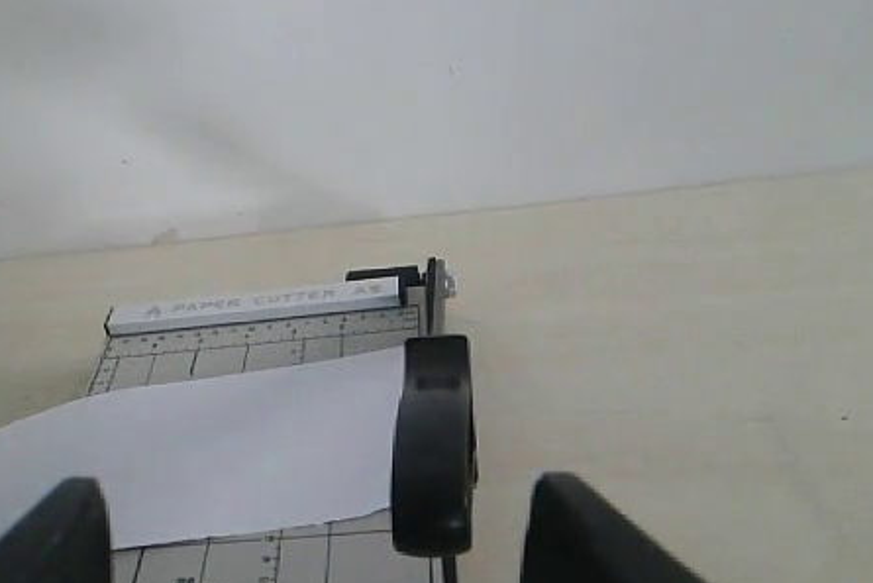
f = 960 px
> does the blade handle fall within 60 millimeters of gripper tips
No.
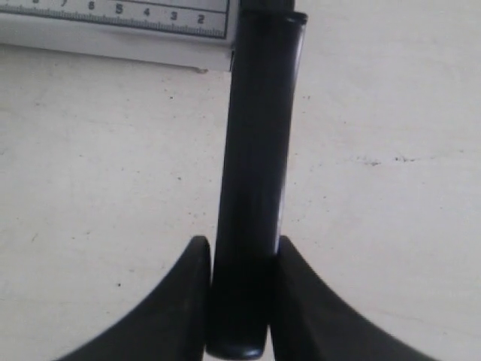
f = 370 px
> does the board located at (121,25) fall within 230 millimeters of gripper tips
Yes.
